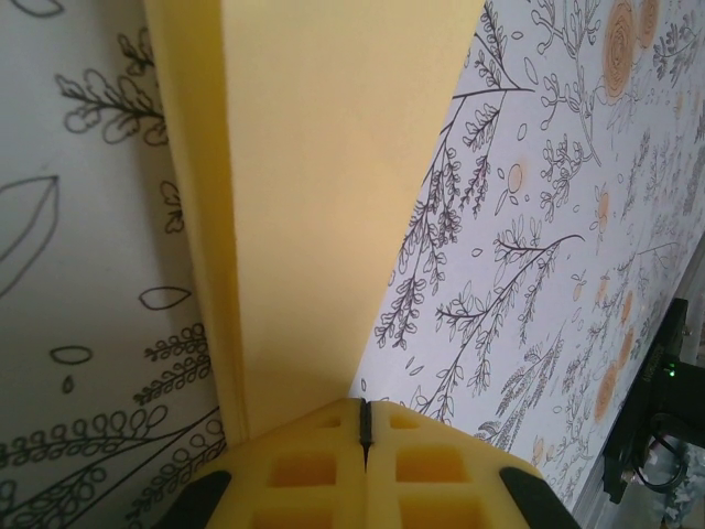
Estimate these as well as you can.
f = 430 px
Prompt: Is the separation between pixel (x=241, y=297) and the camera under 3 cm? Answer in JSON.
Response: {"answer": false}

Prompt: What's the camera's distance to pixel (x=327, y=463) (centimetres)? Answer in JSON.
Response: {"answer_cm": 7.0}

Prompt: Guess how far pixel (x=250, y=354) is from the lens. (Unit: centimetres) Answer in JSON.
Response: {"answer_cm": 6.7}

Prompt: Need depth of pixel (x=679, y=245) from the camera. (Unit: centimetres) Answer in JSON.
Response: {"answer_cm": 37.2}

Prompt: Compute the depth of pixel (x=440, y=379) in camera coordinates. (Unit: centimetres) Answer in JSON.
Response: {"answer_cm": 12.1}

